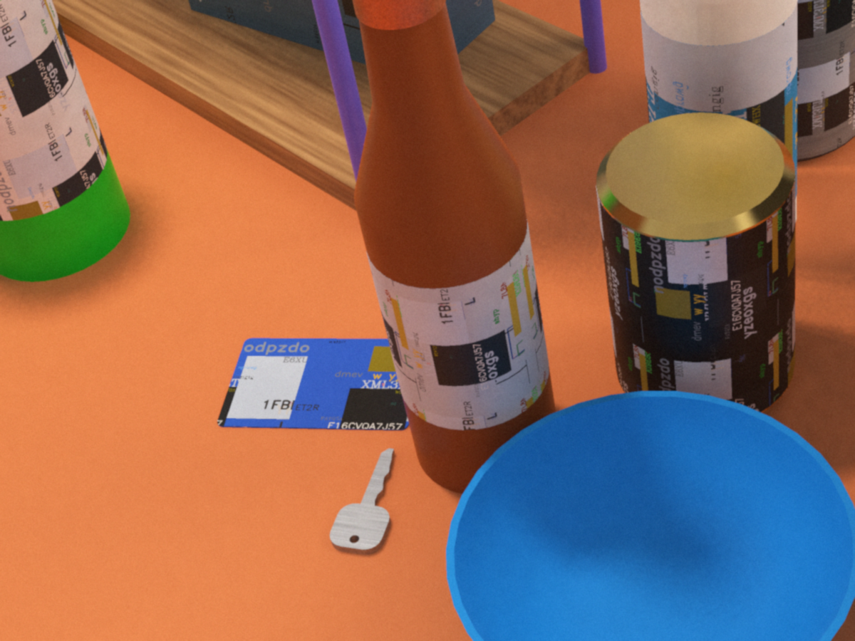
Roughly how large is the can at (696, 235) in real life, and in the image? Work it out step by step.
True size ≈ 11.0 cm
Edge pixels: (696, 112), (696, 393)
Size in pixels = 393 - 112 = 281 px
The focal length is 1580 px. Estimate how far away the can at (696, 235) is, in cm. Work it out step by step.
Distance = focal length × true size / size in pixels = 1580 × 11.0 / 281 = 61.9 cm
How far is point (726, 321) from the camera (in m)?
0.598
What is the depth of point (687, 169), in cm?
59.2
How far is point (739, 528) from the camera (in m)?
0.597
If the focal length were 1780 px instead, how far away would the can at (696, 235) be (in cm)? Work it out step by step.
Distance = focal length × true size / size in pixels = 1780 × 11.0 / 281 = 69.7 cm
